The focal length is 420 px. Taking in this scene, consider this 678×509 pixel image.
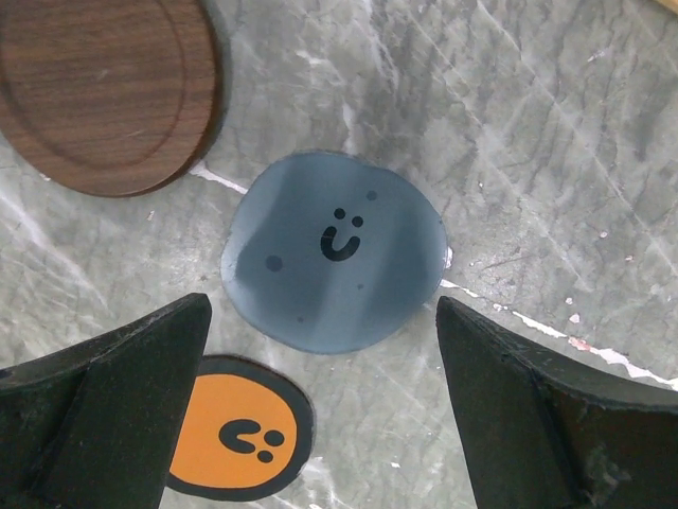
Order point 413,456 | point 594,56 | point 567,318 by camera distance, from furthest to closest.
point 413,456
point 567,318
point 594,56

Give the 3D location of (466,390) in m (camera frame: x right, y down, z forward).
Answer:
(0.033, 0.034, 0.106)

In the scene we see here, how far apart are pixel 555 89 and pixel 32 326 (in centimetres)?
23.6

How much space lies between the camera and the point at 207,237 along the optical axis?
167 millimetres

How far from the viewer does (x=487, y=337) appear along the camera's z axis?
9.7cm

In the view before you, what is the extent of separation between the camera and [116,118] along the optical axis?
0.149 m

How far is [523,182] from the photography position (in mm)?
153

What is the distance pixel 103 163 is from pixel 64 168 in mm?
16

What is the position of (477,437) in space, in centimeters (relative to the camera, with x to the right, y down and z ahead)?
(3.3, 4.3, 9.9)

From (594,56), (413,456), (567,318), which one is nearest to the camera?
(594,56)

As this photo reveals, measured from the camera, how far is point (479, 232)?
160 millimetres

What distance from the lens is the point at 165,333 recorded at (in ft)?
0.387

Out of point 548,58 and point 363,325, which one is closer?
point 548,58

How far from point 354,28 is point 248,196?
71 mm

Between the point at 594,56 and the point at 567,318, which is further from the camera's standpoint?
the point at 567,318

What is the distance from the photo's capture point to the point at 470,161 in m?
0.152

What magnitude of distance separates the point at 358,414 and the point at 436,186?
108 mm

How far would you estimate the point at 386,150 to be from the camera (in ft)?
0.500

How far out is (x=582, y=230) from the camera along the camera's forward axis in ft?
0.516

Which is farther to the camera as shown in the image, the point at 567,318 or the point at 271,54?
the point at 567,318

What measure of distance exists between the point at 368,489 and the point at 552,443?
165 millimetres

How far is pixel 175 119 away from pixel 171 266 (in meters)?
0.060

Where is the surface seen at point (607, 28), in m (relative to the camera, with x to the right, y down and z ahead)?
(0.089, -0.076, 0.136)
